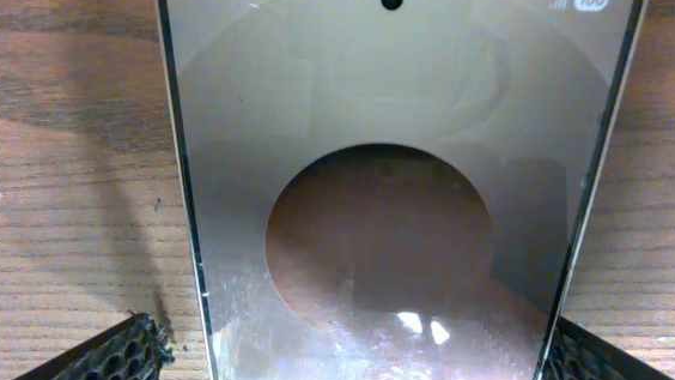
<question>Could you check which is nearer to the camera, the point at <499, 55> or the point at <591, 293>?
[a] the point at <499, 55> [b] the point at <591, 293></question>
<answer>[a]</answer>
<question>Estimate the camera's range to the point at <340, 213>.
[a] 9.7 in [b] 2.9 in [c] 5.3 in [d] 1.6 in</question>
<answer>[b]</answer>
<question>I need to know which of the point at <128, 314> and the point at <370, 157> is farther from the camera.
[a] the point at <370, 157> [b] the point at <128, 314></question>
<answer>[b]</answer>
<question>How far away from the viewer does the point at <265, 122> sit?
[a] 1.0 in [b] 2.7 in [c] 1.6 in [d] 4.4 in</question>
<answer>[b]</answer>
<question>How far from the camera would you say the point at <81, 368> is?
[a] 24.6 in [b] 11.9 in [c] 2.8 in [d] 5.7 in</question>
<answer>[c]</answer>
